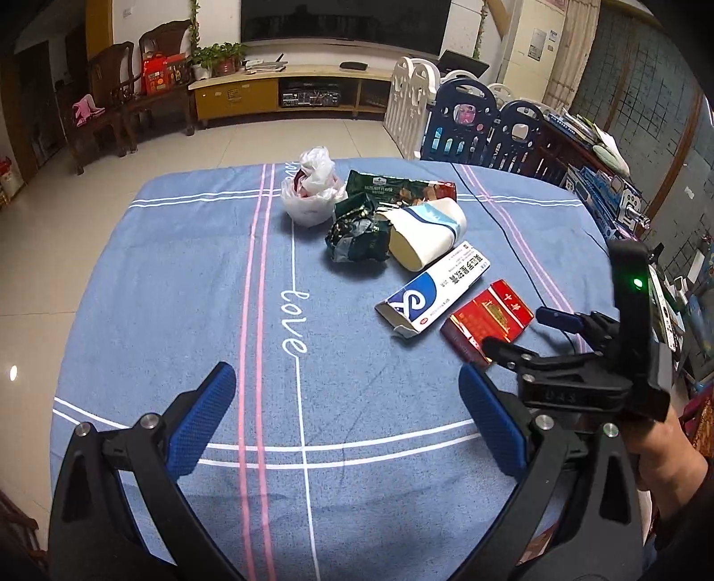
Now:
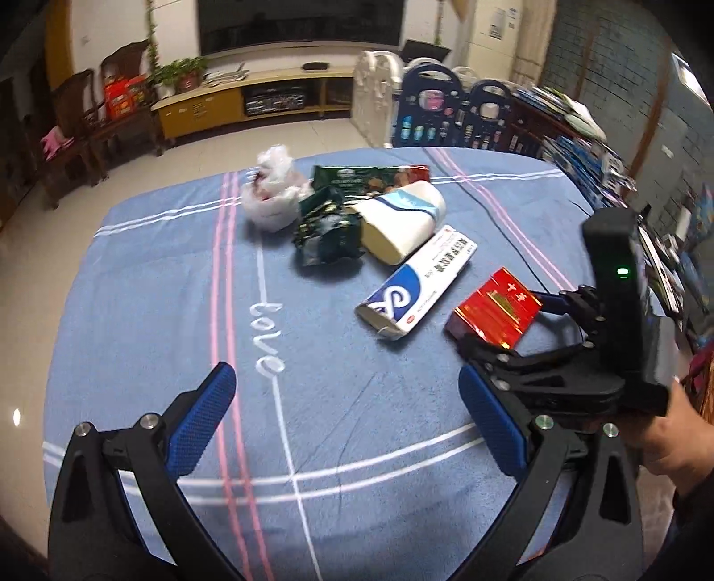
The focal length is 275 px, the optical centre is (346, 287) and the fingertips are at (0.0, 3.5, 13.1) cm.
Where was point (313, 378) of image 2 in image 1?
[331, 363]
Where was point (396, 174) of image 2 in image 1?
[424, 188]
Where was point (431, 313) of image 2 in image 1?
[442, 318]
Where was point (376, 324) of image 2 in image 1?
[393, 321]
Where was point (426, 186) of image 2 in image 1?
[452, 203]
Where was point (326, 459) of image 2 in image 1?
[334, 435]
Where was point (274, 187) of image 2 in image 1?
[314, 187]
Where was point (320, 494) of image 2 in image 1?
[325, 466]
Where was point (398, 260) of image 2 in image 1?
[418, 268]
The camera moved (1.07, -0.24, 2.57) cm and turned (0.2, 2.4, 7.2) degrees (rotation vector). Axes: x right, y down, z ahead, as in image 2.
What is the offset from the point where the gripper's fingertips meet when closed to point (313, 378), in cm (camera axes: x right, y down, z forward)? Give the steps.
Same point in image 1: (331, 363)
Lens distortion: too large to triangulate
Estimated depth ≈ 18.6 cm
Right of the camera ≈ -2.3 cm
Down from the camera ≈ 6.5 cm
Offset = (right, down, depth) - fingertips = (-2.3, 6.5, 18.6) - (0.0, 3.5, 13.1) = (-2.3, 3.0, 5.5) cm
If I closed now, would that point be between the fingertips? no
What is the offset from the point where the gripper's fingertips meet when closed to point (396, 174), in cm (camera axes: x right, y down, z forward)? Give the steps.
Same point in image 1: (424, 188)
Lens distortion: small
Without the rotation = (424, 188) rotated by (-0.2, -2.4, -7.2) degrees = (399, 182)
Disparity in y = 182 - 174 = 8 px, too small to triangulate
Estimated depth ≈ 29.7 cm
Right of the camera ≈ 5.8 cm
Down from the camera ≈ -13.0 cm
Offset = (right, down, depth) - fingertips = (5.8, -13.0, 29.7) - (0.0, 3.5, 13.1) = (5.8, -16.5, 16.6) cm
If I closed now, would that point be between the fingertips? no
